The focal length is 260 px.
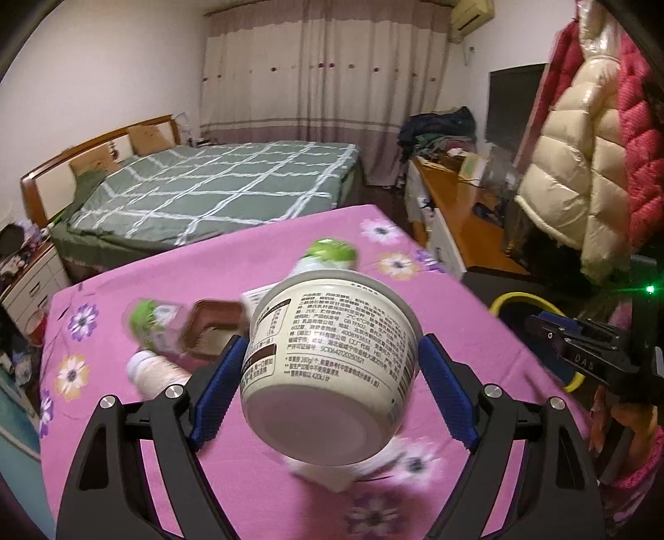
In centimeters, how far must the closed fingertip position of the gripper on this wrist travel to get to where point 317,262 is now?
10.3

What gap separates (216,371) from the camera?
0.268 feet

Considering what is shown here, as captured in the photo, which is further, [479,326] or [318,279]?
[479,326]

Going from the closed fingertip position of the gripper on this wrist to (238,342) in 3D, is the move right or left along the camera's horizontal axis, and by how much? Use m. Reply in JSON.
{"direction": "left", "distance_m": 0.039}

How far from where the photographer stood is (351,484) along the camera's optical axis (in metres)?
0.146

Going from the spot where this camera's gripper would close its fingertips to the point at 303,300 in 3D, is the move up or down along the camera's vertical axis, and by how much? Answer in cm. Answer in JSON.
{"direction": "up", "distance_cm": 2.4}

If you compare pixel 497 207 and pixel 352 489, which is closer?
pixel 352 489

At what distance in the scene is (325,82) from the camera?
2.280 metres

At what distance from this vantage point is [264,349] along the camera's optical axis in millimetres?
89

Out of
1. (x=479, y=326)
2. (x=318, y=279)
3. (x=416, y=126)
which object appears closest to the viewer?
(x=318, y=279)

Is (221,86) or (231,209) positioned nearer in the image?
(231,209)

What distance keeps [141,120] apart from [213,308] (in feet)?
9.230

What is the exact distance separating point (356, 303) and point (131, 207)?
56.28 inches

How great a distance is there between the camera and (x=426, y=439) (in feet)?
0.574

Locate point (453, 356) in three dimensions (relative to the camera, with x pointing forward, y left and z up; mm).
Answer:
(246, -136, -90)

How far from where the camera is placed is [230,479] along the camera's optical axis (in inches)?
5.56

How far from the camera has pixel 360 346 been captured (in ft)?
0.283

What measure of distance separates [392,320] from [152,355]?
0.216 m

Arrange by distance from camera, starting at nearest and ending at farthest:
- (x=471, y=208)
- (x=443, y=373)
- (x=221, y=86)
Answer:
(x=443, y=373), (x=471, y=208), (x=221, y=86)

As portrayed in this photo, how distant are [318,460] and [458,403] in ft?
0.233

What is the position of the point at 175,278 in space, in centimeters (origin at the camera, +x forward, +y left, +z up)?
(31.2, 21.6, -0.8)

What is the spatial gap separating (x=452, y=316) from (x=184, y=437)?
31.2 centimetres

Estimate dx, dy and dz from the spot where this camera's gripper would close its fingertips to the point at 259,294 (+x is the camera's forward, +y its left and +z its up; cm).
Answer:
(14.0, 7.6, 1.2)

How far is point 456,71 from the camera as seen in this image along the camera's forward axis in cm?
187.7

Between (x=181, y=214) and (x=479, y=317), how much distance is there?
3.449ft

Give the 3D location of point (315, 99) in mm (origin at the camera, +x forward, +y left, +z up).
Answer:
(2419, 161, 1984)

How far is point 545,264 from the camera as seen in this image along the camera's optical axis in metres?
0.532
